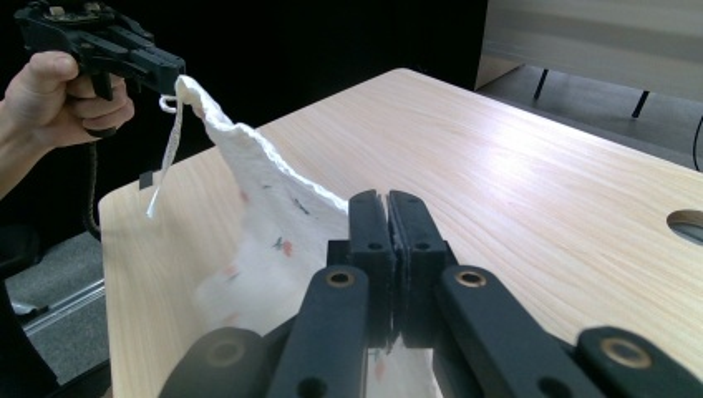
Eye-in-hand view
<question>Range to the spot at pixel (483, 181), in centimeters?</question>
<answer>The spot at pixel (483, 181) sits about 43.6 centimeters away.</answer>
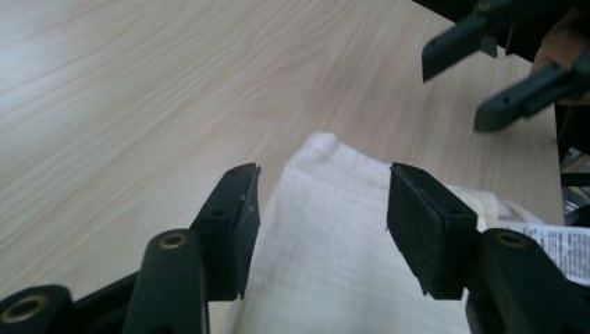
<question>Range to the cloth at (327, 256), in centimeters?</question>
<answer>The cloth at (327, 256) sits about 17.5 centimeters away.</answer>
